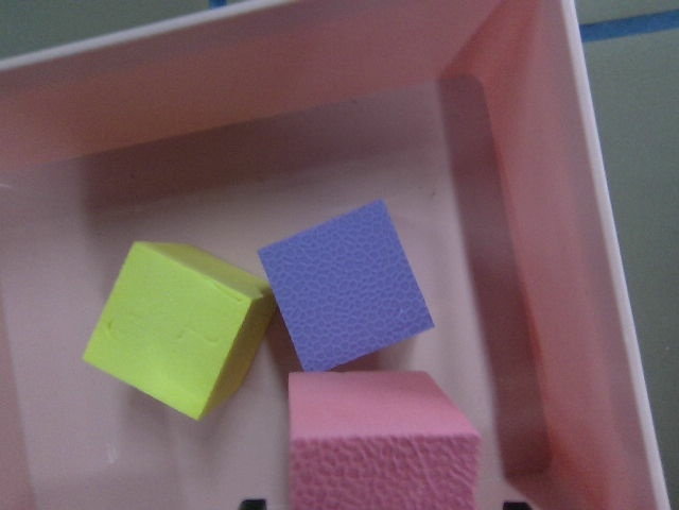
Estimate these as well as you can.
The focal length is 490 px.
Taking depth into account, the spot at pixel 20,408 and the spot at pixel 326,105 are 10 inches apart.
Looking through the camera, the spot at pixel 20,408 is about 12 inches away.
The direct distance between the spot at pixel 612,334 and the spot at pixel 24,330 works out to 12 inches.
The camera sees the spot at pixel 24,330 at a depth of 12 inches.
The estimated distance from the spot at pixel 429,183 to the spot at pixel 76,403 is 10 inches.
